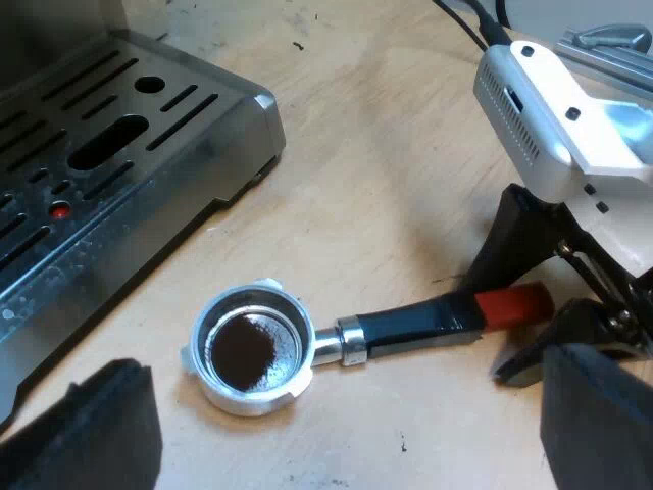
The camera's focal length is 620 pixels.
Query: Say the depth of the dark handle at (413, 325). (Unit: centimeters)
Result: The camera is 33.6 cm from the dark handle at (413, 325).
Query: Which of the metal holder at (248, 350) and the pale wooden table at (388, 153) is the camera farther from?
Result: My answer is the pale wooden table.
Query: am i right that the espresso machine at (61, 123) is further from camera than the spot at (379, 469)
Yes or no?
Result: Yes
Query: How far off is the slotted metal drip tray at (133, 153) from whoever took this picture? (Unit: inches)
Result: Close to 13.8 in.
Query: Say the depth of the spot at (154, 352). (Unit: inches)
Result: It's about 13.1 in away.
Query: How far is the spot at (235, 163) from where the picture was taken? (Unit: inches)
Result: The camera is 15.2 in from the spot at (235, 163).
